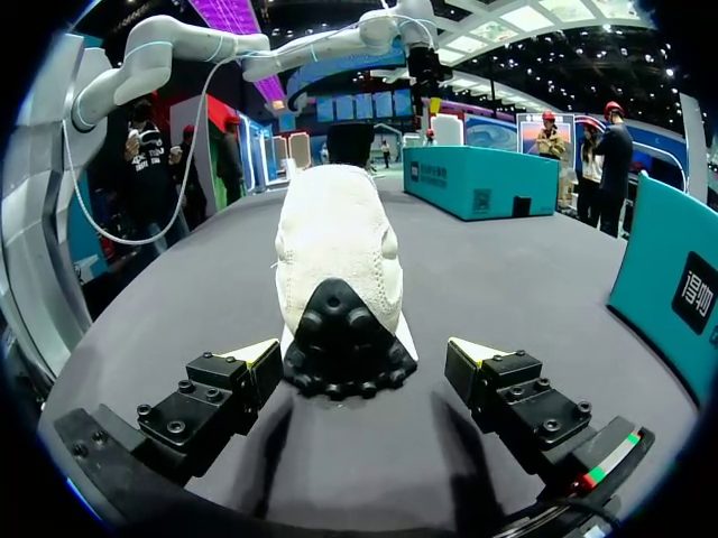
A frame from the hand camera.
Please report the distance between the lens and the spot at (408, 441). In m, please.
~0.094 m
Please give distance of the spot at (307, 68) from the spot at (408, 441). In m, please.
~7.387 m
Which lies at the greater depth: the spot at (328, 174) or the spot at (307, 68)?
The spot at (307, 68)
